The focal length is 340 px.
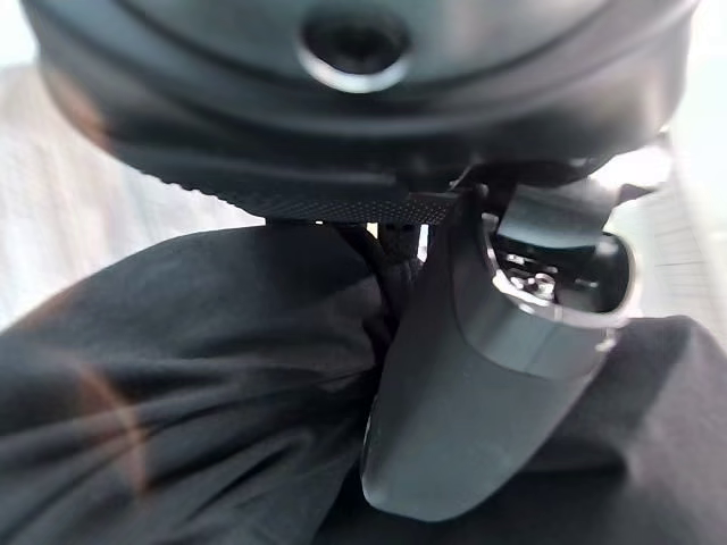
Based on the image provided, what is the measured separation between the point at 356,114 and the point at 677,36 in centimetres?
4.2

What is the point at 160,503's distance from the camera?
96mm

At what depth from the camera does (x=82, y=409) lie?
0.104 metres

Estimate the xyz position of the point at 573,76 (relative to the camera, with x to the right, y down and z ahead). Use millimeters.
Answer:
(25, -27, 45)

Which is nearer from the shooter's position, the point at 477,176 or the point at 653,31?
the point at 653,31

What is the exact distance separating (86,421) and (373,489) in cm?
8.8

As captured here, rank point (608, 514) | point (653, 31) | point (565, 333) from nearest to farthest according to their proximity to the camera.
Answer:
point (653, 31) → point (565, 333) → point (608, 514)

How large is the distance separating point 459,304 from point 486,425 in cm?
3.0

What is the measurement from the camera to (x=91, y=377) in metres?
0.105

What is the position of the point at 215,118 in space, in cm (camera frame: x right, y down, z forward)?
(-2.5, -2.5, 5.1)

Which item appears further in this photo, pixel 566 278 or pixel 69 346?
pixel 69 346

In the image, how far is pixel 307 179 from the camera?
0.064 meters

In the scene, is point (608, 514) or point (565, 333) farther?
point (608, 514)

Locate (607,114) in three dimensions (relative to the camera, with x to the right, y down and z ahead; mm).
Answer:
(33, -25, 50)

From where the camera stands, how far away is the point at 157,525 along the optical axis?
0.094 meters

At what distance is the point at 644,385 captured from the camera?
0.109 meters

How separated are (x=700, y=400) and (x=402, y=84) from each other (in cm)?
13.3

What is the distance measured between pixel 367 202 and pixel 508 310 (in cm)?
3.7

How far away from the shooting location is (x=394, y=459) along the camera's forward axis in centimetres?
8.8

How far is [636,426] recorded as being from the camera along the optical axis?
99mm

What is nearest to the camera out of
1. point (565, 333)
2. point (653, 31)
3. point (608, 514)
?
point (653, 31)

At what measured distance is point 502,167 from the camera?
0.061 meters
